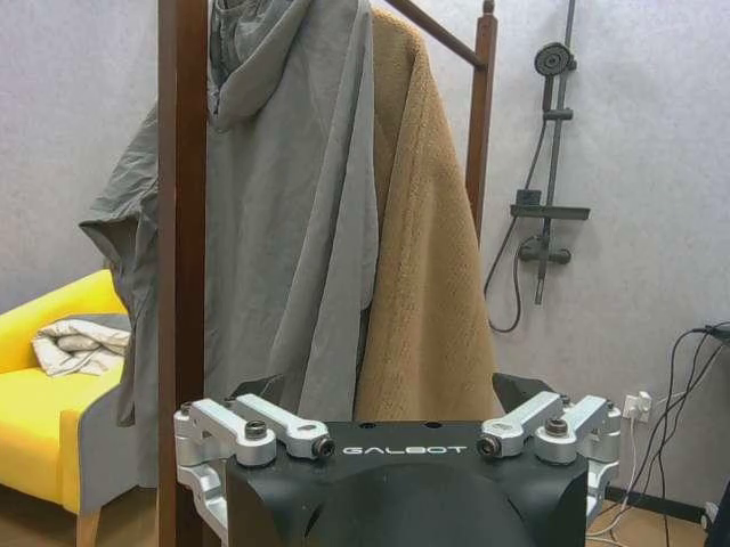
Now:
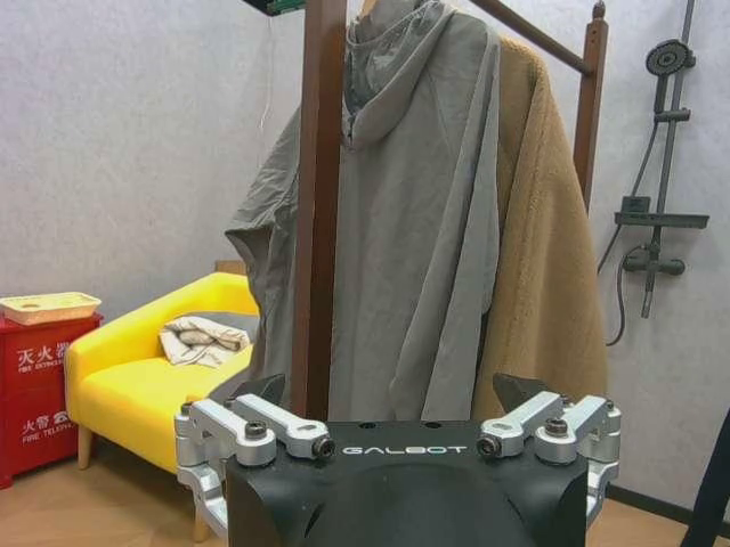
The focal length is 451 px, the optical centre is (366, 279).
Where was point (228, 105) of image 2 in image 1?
[113, 85]
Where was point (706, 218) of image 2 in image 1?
[588, 210]
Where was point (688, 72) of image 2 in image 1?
[570, 74]
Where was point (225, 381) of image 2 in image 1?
[108, 390]
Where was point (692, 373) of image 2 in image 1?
[579, 353]
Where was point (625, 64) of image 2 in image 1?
[517, 63]
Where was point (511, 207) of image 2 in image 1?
[391, 194]
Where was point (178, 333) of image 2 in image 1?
[56, 339]
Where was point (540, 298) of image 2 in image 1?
[422, 290]
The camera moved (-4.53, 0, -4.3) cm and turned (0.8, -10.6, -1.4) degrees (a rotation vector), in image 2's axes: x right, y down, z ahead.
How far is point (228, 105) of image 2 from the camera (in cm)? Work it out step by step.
Same point in image 1: (113, 85)
Lens distortion: small
Corrected for the turn = (113, 85) rotated by (-0.8, 10.6, 1.4) degrees = (219, 103)
Shift in x = 219 - 228 = -9 px, too small to triangulate
Estimated depth ≈ 244.6 cm
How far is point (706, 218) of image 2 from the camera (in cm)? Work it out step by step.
Same point in image 1: (588, 210)
Lens distortion: small
Corrected for the turn = (588, 210) rotated by (-0.8, 10.6, 1.4) degrees = (705, 216)
Shift in y = 216 - 218 = -2 px, too small to triangulate
Estimated depth ≈ 149.9 cm
